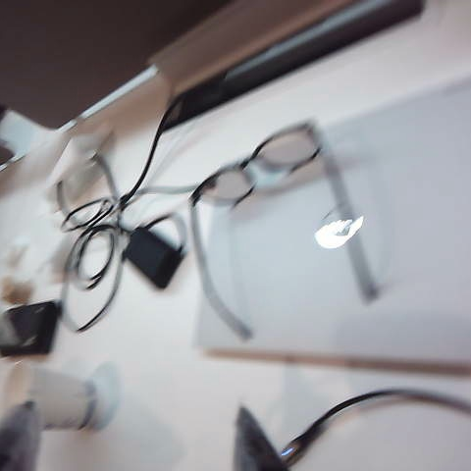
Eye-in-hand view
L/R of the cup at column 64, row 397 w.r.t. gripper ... left
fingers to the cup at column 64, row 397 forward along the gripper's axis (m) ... 0.26
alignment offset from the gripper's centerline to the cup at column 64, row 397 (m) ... 0.12 to the left / 0.33 down
